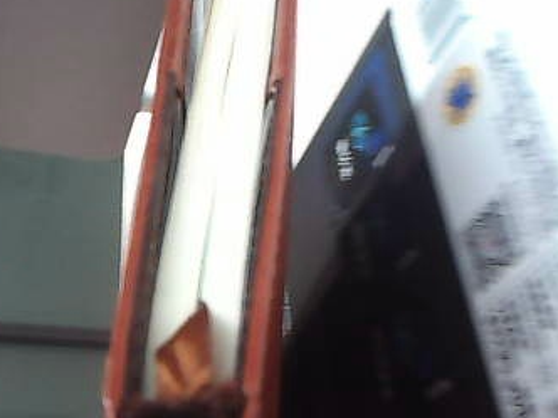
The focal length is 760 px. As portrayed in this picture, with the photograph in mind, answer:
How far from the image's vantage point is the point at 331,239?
0.259 meters

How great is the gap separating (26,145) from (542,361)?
2.336ft

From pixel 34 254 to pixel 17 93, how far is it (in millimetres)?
2402

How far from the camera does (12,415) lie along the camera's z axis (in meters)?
2.614

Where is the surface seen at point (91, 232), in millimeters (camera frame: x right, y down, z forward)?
(-768, 96, 3107)

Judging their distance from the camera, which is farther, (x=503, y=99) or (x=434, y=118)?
(x=434, y=118)

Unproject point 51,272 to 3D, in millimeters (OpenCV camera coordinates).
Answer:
(-889, 249, 2960)

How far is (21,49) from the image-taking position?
0.673 m

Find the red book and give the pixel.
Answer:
[212,222]

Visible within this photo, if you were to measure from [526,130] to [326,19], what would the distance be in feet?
0.667

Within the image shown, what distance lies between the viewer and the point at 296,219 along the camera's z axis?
0.959 feet

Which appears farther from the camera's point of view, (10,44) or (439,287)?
(10,44)

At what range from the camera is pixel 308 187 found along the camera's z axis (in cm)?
28.4

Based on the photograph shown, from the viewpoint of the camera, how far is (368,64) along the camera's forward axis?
0.248 metres

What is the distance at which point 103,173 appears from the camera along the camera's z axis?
3.300 meters

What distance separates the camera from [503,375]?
0.166 meters

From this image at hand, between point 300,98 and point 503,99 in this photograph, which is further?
point 300,98

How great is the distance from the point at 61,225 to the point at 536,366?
121.57 inches
